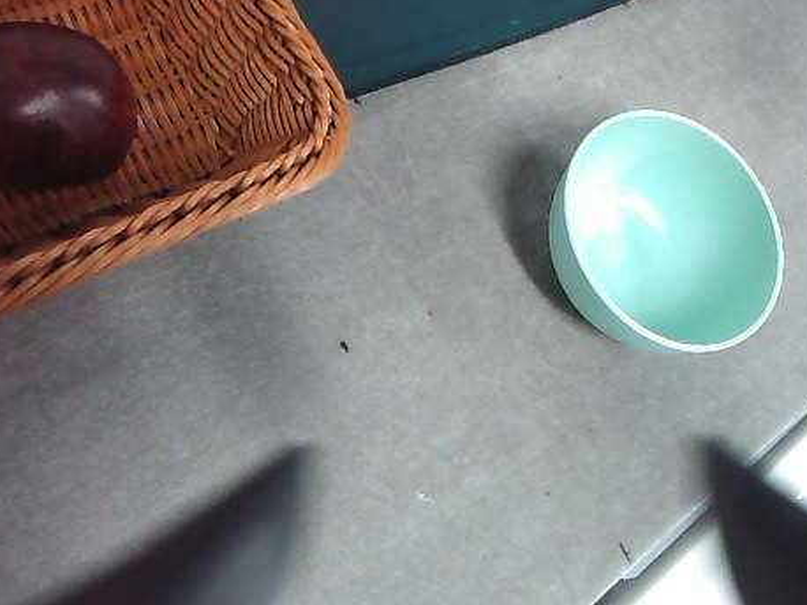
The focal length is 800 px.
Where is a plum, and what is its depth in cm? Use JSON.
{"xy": [39, 103], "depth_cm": 26.4}
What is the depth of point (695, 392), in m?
0.41
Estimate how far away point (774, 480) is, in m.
0.42
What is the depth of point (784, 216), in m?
0.48
